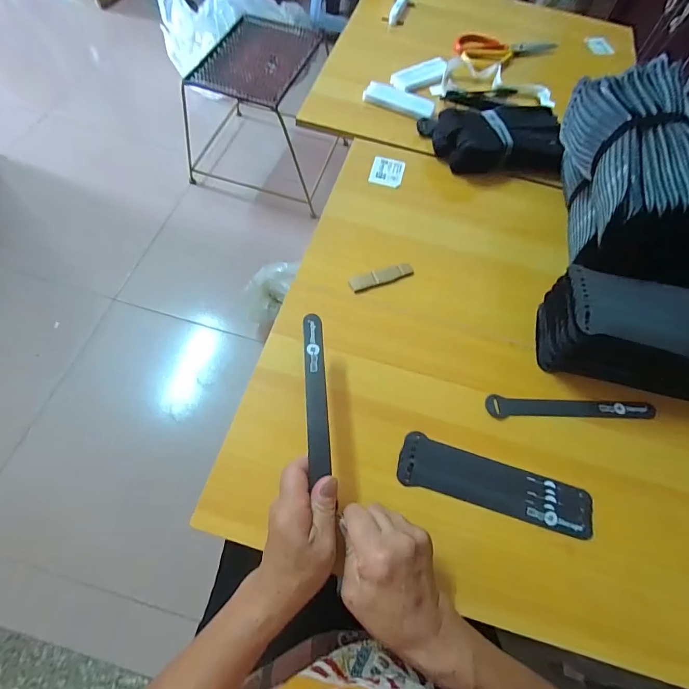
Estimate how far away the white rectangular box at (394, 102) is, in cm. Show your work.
Edge pixels: (364, 89), (434, 114)
Physical span parallel to the image plane ≈ 12.5 cm
Apparent span = √((434 - 364)² + (114 - 89)²) = 74 px
Focal length ≈ 370 px
Distance from the camera = focal length · physical span / apparent span = 370 · 12.5 / 74 = 62.5 cm
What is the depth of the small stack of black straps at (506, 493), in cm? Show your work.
Edge pixels: (398, 455), (593, 521)
Physical span parallel to the image plane ≈ 21.1 cm
Apparent span = √((593 - 398)² + (521 - 455)²) = 206 px
Distance from the camera = focal length · physical span / apparent span = 370 · 21.1 / 206 = 37.9 cm
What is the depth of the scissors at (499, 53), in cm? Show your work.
Edge pixels: (455, 40), (552, 51)
Physical span parallel to the image plane ≈ 19.4 cm
Apparent span = √((552 - 455)² + (51 - 40)²) = 98 px
Distance from the camera = focal length · physical span / apparent span = 370 · 19.4 / 98 = 73.2 cm
